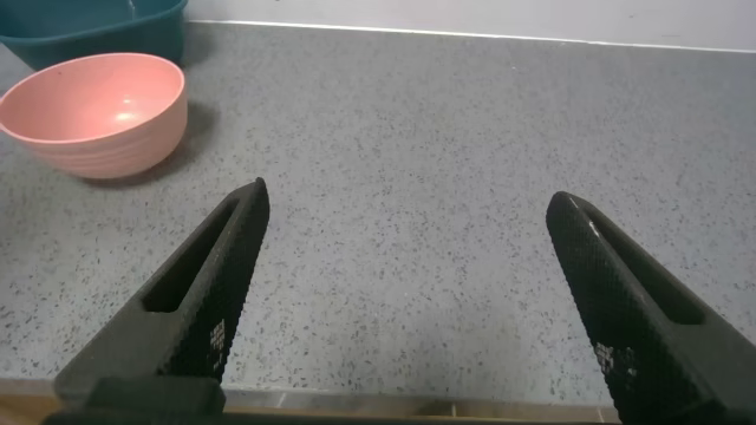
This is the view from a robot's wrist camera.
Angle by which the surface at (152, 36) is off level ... 69°
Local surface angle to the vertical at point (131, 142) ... 18°
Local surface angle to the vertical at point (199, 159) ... 90°
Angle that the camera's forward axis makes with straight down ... 44°
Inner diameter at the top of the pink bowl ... 13cm
